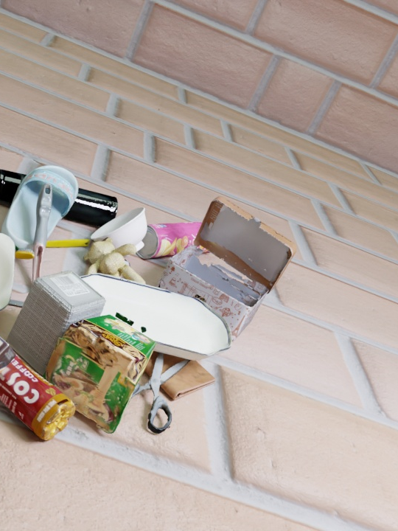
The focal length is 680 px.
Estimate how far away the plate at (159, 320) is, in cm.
104.9
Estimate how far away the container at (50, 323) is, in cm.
93.9
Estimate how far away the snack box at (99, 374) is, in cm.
89.3
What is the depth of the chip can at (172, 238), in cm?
139.8
